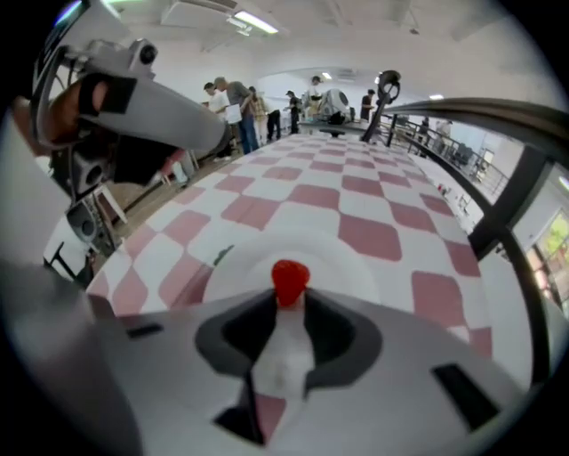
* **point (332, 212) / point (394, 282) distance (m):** 0.118
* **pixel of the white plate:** (342, 265)
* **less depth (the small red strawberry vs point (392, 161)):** small red strawberry
